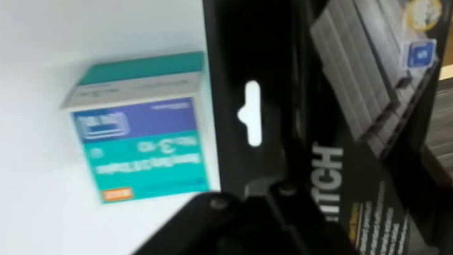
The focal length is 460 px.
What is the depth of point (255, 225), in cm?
11.9
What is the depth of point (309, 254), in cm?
9.3
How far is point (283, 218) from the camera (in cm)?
11.1
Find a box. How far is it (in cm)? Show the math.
Location: (130, 103)
Opposite edges: (77, 136), (198, 121)
Size in the image = √((198 − 77)² + (136 − 121)²) = 122 px
Physical size ≈ 7.0 cm
Depth = focal length × physical size / size in the image = 460 × 7.0 / 122 = 26.4 cm
